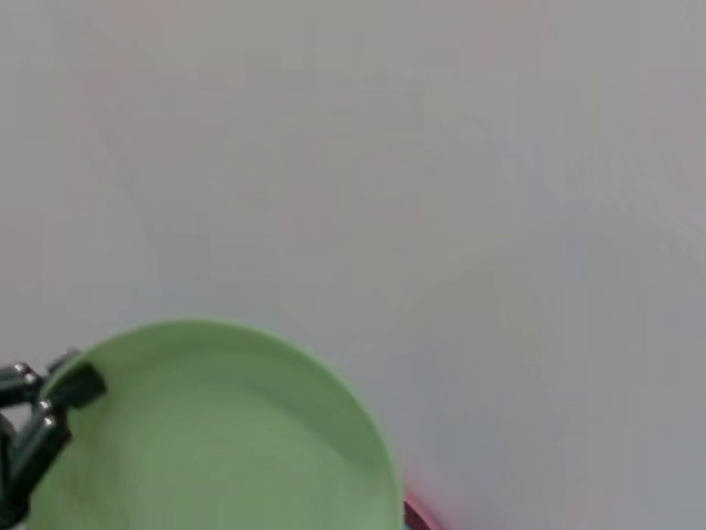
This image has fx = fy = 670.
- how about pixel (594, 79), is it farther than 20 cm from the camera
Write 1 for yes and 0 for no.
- 1
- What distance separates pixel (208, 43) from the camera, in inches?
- 23.3 in
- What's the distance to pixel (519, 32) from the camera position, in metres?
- 0.452 m
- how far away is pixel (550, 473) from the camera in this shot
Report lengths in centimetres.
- 50.5 cm
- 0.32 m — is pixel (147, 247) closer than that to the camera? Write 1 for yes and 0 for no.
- 0
